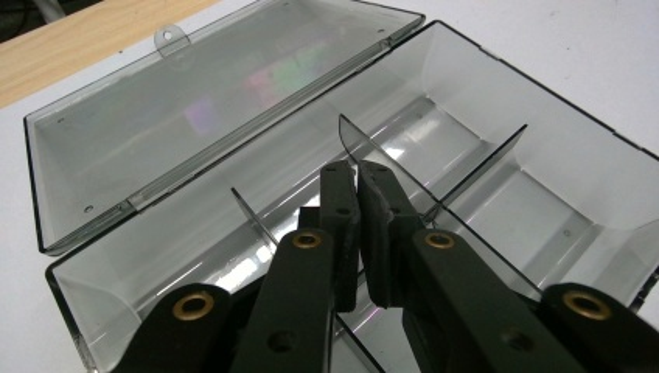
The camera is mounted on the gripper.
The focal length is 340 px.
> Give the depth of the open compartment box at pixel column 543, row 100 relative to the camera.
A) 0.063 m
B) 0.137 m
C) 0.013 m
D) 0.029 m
B) 0.137 m
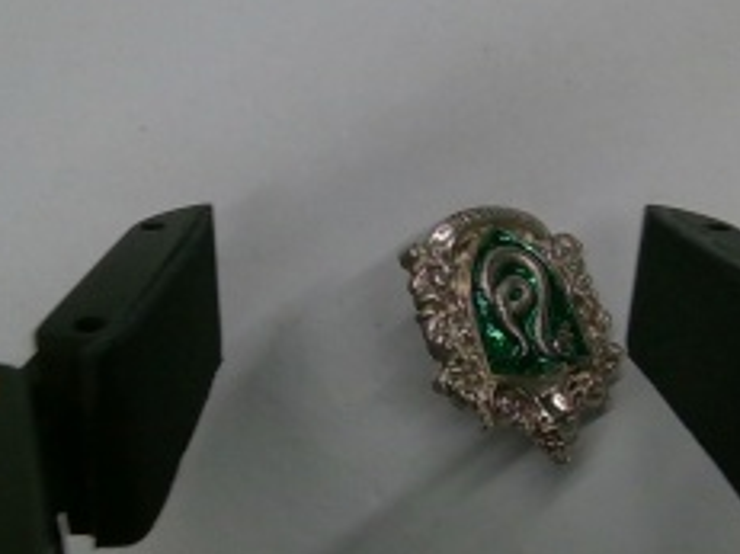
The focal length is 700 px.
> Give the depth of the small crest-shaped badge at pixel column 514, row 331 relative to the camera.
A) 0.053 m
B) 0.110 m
B) 0.110 m
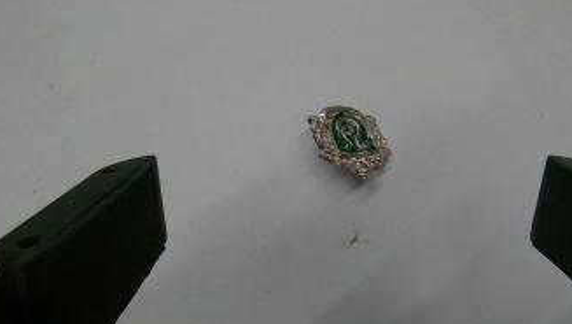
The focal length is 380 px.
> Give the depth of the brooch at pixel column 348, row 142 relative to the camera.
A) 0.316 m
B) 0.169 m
B) 0.169 m
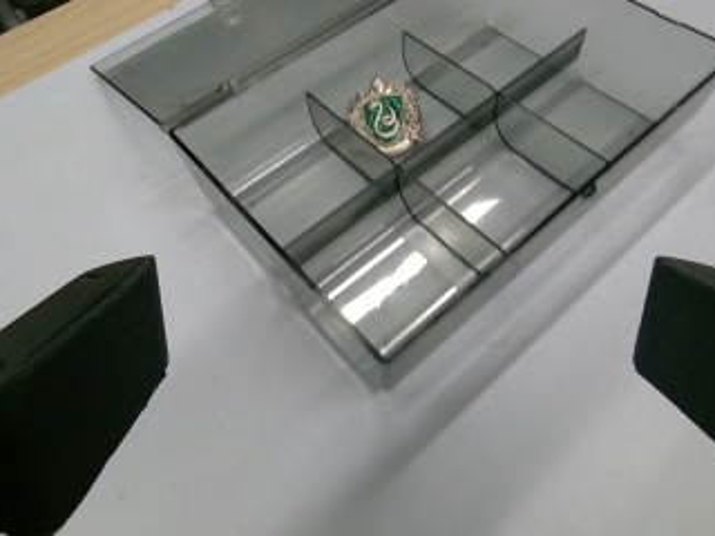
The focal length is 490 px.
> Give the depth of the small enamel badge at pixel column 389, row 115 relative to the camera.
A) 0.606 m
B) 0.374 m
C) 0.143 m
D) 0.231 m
D) 0.231 m
